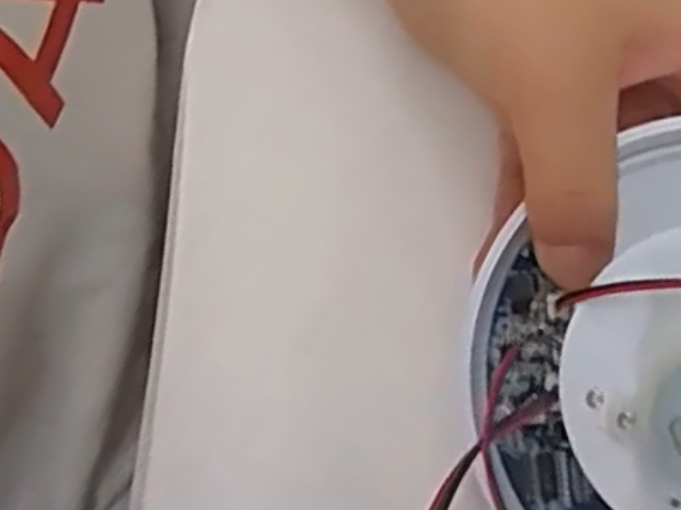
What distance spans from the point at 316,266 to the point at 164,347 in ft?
0.14

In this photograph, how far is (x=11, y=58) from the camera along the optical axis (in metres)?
0.22

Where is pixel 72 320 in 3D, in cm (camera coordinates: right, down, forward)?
(-7.0, 1.6, 27.8)

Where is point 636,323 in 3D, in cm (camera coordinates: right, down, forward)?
(6.0, 1.4, 19.5)

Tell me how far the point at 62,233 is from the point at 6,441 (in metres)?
0.06

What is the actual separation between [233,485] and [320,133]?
3.63 inches

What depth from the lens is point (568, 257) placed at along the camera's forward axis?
212 mm

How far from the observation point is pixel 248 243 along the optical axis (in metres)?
0.27

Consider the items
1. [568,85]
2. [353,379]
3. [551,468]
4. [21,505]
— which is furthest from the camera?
[21,505]

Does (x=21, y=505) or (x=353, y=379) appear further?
(x=21, y=505)

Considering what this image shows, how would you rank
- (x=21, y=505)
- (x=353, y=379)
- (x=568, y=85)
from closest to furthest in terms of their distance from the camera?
(x=568, y=85) → (x=353, y=379) → (x=21, y=505)

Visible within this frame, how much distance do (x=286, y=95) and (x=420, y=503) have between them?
11.3cm

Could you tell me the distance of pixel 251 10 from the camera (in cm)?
27.7

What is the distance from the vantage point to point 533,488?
8.71 inches

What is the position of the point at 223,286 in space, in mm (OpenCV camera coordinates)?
(-30, 7, 267)

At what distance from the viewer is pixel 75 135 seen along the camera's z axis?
0.804 ft

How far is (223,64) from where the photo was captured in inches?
10.83

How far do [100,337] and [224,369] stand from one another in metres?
0.05

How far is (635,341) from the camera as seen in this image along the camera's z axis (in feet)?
0.64

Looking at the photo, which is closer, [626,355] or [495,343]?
[626,355]

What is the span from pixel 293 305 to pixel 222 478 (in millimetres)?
46

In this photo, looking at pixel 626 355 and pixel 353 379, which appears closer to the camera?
pixel 626 355

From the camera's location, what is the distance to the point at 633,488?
0.20 meters
